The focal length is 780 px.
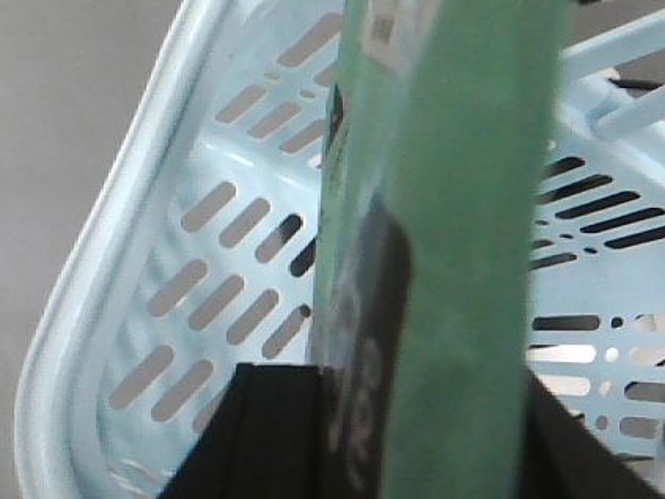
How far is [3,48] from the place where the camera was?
1000 mm

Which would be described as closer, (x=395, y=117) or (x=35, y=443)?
(x=395, y=117)

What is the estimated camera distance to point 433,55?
0.070m

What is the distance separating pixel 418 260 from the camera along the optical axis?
0.070 m

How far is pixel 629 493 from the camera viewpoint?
0.077m

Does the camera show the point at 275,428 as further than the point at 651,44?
No

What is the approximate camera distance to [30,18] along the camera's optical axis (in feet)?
3.290

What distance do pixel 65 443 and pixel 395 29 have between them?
0.537ft

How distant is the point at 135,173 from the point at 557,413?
158 mm

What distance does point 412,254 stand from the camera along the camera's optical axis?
2.78 inches

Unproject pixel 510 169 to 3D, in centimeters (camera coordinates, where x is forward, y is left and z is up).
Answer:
(6.4, -1.5, 0.7)

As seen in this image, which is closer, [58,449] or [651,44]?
[58,449]

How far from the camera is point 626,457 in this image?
0.384 m

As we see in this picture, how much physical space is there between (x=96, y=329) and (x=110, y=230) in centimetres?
2.7

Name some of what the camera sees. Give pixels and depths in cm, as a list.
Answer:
- pouch (456,173): 6.6 cm

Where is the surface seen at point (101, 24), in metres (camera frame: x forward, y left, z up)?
(1.010, 0.297, 0.291)

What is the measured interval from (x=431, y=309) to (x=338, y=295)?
3.0 cm

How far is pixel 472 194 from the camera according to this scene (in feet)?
0.214
